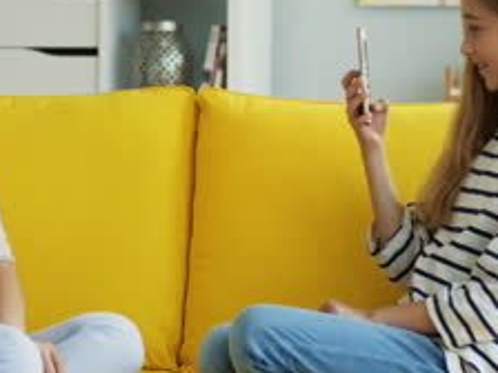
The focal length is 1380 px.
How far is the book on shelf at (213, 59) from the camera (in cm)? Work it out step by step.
Edges: (216, 23), (213, 87)
Physical size ≈ 18.1 cm
Apparent size = √((216 − 213)² + (87 − 23)²) = 64 px
Distance = focal length × physical size ÷ apparent size = 1380 × 18.1 ÷ 64 = 390.3 cm
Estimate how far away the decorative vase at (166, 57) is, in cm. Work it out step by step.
Edges: (163, 19), (163, 86)
Physical size ≈ 19.4 cm
Apparent size = 86 − 19 = 67 px
Distance = focal length × physical size ÷ apparent size = 1380 × 19.4 ÷ 67 = 399.6 cm
